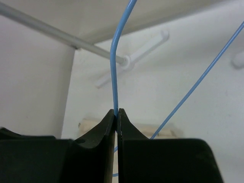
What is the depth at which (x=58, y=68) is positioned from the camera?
88.9 centimetres

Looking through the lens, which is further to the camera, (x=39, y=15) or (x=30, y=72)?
(x=30, y=72)

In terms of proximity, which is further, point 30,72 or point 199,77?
point 30,72

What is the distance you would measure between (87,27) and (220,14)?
522mm

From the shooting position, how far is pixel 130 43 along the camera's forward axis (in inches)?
24.00

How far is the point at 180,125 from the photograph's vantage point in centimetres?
42.7

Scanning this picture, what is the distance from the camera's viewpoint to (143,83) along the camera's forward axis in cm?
53.6

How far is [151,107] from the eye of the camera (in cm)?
49.9

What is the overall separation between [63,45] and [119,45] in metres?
0.436

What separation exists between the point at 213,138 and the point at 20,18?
0.508 meters

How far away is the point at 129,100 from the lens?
1.846 feet

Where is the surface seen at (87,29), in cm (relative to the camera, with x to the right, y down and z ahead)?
(-16.4, -29.7, 70.6)

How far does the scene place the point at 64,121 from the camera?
0.840 m

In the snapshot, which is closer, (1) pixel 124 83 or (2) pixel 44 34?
(1) pixel 124 83

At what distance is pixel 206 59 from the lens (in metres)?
0.412

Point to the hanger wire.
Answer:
[113, 76]

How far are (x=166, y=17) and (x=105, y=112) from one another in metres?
0.432

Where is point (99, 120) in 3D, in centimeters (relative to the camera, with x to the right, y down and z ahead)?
(-10.0, 12.0, 65.2)
